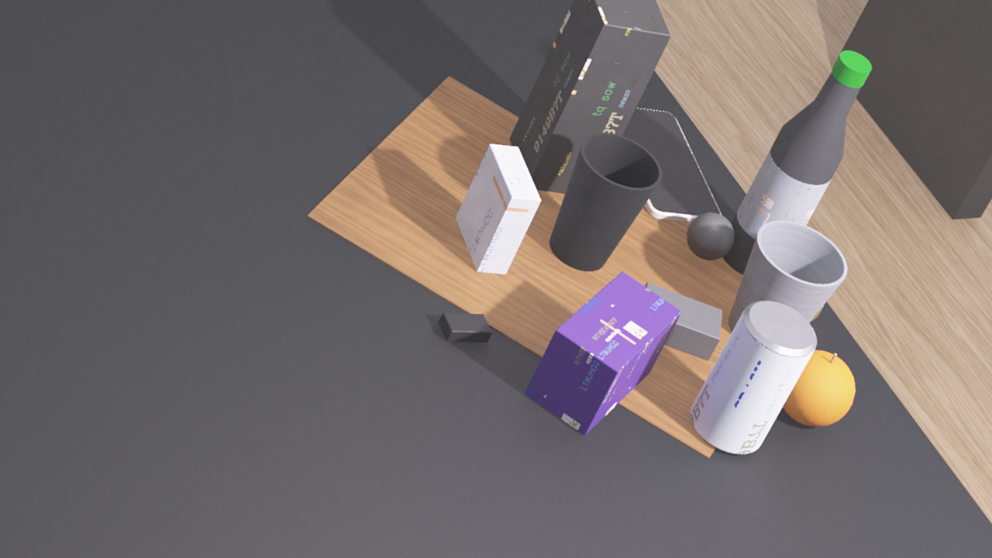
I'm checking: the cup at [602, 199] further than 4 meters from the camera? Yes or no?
no

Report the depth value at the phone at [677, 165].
~3.00 meters

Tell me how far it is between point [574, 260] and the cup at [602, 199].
~0.08 meters

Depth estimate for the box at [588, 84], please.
~2.83 meters

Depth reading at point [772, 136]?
~4.33 meters

